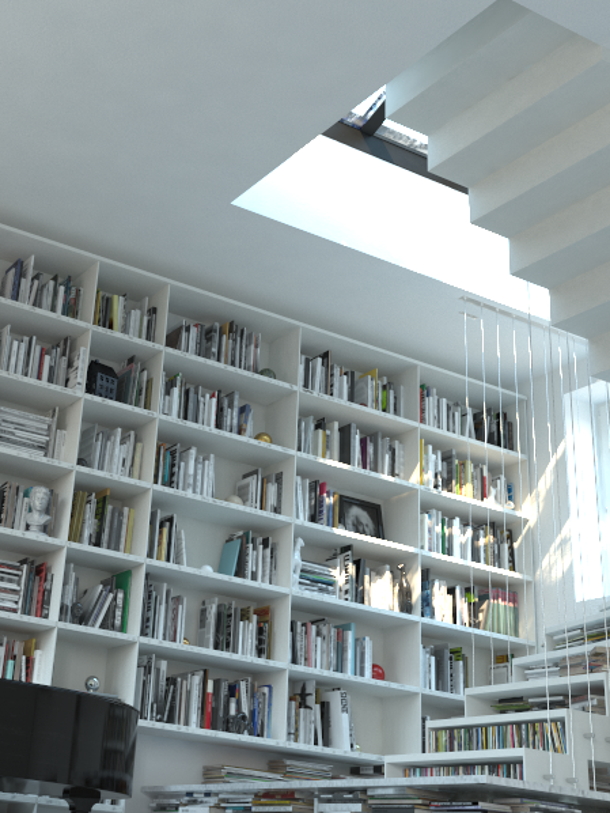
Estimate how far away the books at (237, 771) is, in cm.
586.2
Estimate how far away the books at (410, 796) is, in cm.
426.4
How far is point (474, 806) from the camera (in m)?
4.029
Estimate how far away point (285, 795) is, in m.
4.863
